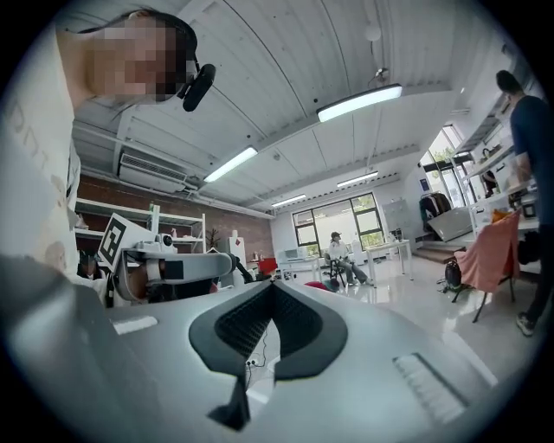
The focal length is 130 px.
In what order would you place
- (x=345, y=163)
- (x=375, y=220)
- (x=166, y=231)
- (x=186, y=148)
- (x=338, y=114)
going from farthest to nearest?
(x=375, y=220) → (x=345, y=163) → (x=166, y=231) → (x=186, y=148) → (x=338, y=114)

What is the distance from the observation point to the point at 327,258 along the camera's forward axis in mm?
2876

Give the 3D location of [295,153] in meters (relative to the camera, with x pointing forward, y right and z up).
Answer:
(2.528, 0.426, 1.330)

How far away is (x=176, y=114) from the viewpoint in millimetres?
1224

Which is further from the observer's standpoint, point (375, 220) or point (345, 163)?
point (375, 220)

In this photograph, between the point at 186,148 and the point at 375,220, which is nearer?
the point at 186,148

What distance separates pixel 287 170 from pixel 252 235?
2965 millimetres

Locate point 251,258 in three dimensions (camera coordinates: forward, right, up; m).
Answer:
(4.746, -0.878, -1.510)

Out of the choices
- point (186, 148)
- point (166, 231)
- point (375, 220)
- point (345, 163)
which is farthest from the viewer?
point (375, 220)

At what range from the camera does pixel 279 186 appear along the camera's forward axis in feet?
12.864

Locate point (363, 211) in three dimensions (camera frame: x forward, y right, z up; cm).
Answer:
(455.0, 348.0, 25.2)

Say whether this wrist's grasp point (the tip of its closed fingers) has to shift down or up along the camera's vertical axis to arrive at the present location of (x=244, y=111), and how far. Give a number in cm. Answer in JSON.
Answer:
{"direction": "up", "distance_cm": 150.6}

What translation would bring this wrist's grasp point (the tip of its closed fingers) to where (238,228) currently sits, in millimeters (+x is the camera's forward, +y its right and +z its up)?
(4389, -1272, -329)

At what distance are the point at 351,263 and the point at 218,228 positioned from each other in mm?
3607

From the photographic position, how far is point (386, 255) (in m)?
3.524

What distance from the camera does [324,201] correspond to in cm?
515.8

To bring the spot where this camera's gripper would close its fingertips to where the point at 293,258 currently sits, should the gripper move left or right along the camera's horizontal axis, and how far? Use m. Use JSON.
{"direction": "right", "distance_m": 0.388}

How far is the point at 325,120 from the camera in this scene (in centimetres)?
137.9

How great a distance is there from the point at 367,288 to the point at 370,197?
3.770 m

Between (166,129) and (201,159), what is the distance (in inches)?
34.82

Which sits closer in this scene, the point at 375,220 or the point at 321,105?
the point at 321,105

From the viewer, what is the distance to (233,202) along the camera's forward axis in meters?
4.549

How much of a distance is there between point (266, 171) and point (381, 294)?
3422 mm

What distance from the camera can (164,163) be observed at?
1949 mm

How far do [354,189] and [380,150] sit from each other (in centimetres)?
217.4

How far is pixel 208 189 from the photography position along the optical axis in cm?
338.6

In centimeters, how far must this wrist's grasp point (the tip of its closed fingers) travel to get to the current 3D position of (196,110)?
214.0
